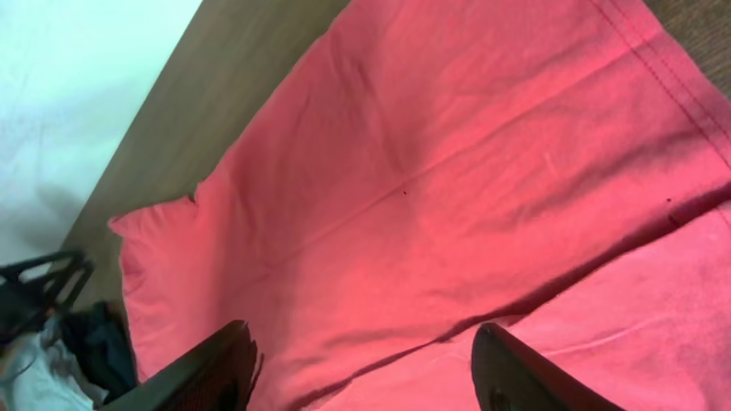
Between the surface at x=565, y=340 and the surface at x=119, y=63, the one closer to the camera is the surface at x=565, y=340.
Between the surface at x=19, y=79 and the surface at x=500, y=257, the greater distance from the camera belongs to the surface at x=19, y=79.
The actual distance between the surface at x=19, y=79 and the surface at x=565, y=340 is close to 0.576 metres.
